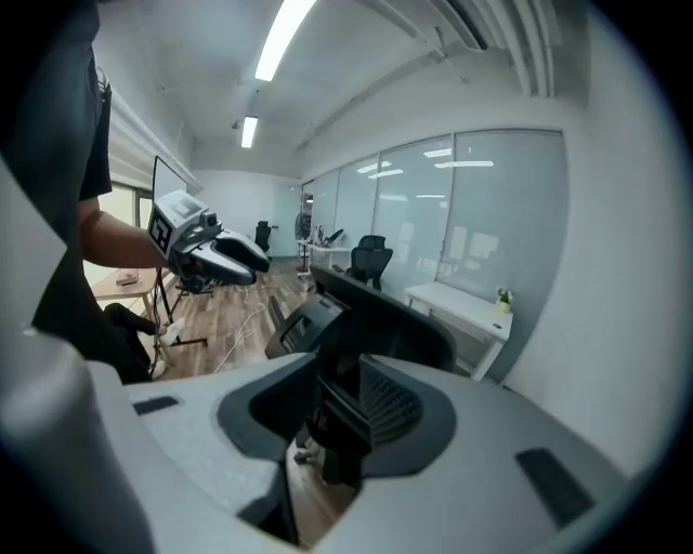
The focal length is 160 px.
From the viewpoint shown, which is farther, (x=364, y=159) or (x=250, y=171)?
(x=250, y=171)

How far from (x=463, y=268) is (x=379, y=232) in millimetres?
1202

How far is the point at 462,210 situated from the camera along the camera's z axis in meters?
1.332

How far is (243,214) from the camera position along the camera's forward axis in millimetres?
3472

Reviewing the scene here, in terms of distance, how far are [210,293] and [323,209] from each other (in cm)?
267.2

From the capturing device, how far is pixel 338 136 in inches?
103.12

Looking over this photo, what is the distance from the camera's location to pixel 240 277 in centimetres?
19.0

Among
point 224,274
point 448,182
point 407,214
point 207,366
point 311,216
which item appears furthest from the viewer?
point 311,216

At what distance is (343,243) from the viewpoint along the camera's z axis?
2909mm

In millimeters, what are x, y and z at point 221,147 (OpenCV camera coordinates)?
(-2876, -2982, 2638)

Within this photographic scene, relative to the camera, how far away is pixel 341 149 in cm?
260.8

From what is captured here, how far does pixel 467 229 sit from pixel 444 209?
0.317m

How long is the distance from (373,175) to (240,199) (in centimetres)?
317.1

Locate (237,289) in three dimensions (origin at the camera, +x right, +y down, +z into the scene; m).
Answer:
(-1.815, 0.229, 2.456)

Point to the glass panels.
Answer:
(499,216)

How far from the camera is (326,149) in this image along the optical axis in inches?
117.55

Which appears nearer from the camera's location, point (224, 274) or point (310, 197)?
point (224, 274)

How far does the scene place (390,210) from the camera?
2028 millimetres
